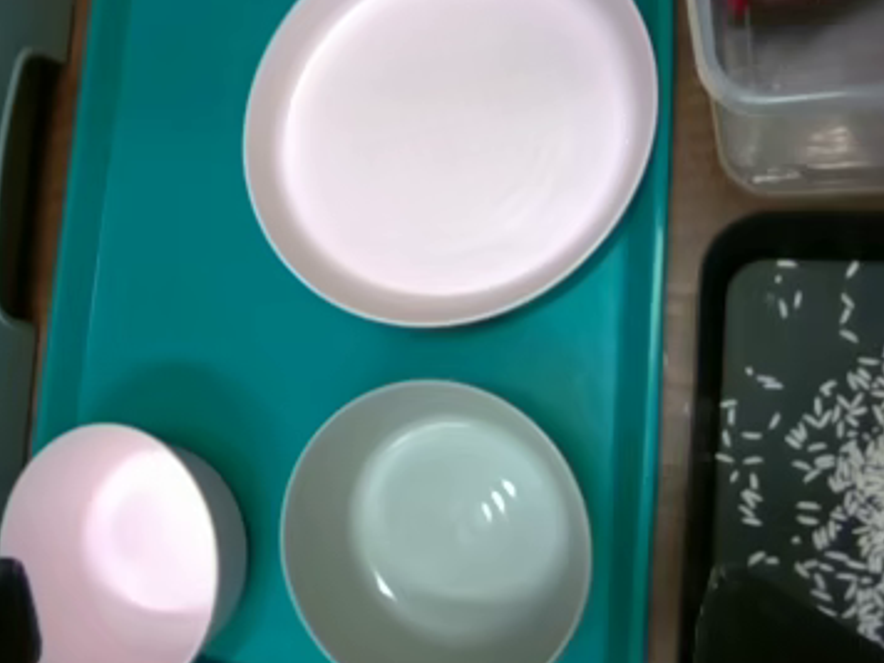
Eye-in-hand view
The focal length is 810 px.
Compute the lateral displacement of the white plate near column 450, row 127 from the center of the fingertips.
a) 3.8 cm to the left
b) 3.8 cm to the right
b

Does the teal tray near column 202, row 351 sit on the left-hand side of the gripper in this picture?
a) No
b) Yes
b

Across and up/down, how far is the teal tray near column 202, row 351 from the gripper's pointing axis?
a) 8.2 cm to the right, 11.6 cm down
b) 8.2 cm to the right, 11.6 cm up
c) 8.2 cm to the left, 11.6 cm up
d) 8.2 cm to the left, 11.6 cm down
d

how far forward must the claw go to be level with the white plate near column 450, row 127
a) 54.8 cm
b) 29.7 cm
b

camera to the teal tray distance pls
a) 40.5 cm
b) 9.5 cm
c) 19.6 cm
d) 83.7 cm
a

